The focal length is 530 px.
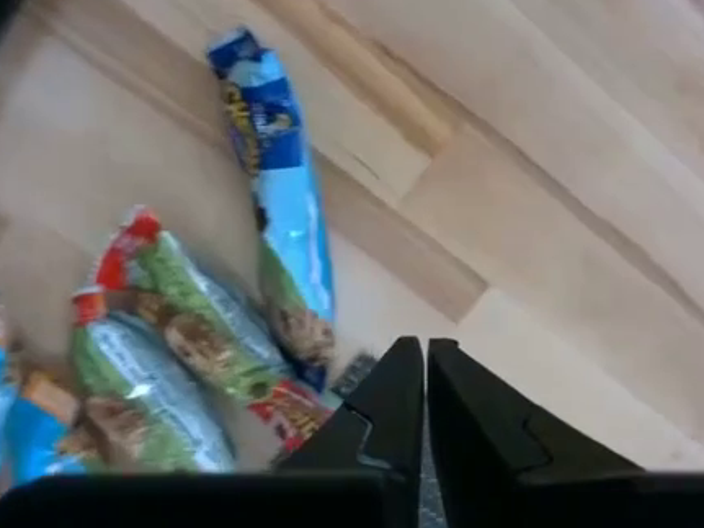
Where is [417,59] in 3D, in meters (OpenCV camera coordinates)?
(0.025, -0.077, 0.198)

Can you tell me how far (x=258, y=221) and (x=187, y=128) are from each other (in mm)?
49

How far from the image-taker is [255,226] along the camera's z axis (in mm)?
212

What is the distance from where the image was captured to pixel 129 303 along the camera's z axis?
8.18 inches

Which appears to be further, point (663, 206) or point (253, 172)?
point (663, 206)

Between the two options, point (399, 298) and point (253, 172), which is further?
point (399, 298)

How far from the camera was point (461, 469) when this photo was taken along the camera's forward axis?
0.248 feet

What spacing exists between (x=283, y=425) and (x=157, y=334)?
0.06 m

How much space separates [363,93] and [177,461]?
0.521 feet

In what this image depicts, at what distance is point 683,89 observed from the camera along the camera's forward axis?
20.3 centimetres

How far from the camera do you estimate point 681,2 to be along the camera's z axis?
0.639 ft

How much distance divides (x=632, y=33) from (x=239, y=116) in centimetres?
15.2

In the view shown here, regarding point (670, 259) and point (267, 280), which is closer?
point (267, 280)

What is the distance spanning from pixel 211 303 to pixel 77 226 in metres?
0.07

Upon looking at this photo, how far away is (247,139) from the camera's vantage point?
0.599 ft

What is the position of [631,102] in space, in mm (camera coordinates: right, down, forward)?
(111, -64, 204)

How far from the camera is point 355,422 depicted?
69 millimetres

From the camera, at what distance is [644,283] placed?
0.734 ft

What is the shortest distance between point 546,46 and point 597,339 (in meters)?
0.12

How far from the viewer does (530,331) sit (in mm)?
228

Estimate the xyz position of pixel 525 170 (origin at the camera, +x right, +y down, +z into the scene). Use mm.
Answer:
(70, -37, 210)
